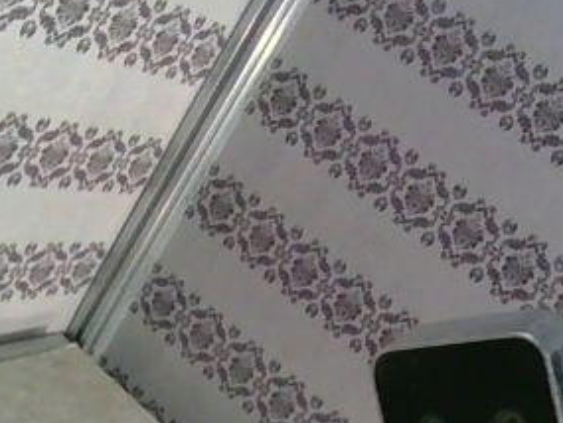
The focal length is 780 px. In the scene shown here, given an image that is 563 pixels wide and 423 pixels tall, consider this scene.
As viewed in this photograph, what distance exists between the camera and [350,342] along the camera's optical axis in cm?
79.1

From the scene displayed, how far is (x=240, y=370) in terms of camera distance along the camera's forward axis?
33.49 inches

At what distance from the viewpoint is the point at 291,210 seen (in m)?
0.824

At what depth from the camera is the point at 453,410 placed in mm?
163

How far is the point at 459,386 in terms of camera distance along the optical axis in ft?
0.530

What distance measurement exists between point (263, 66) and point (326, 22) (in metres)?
0.081

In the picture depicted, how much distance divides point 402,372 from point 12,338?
0.749m

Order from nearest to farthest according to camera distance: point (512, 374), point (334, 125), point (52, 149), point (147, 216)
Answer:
point (512, 374) < point (52, 149) < point (334, 125) < point (147, 216)

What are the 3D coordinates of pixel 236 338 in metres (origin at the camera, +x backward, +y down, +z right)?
(-0.853, 0.139, -0.047)

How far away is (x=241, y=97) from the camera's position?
2.753 feet

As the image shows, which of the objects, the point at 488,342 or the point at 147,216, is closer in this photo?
the point at 488,342

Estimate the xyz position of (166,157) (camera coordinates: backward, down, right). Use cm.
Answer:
(-86.0, -5.7, -12.0)

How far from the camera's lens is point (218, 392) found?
2.828ft

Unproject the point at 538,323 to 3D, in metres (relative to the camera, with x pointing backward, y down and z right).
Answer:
(-0.160, 0.024, 0.055)

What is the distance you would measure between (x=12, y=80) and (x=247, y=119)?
0.266 meters

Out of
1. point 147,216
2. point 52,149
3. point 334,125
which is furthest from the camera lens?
point 147,216

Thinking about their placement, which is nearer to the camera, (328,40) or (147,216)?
(328,40)

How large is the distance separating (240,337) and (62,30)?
0.367 metres

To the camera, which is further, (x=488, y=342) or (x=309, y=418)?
(x=309, y=418)

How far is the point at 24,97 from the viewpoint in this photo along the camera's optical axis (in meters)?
0.666

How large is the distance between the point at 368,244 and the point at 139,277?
27.6cm

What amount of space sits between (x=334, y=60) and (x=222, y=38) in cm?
11.7

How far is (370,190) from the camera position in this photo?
30.82 inches
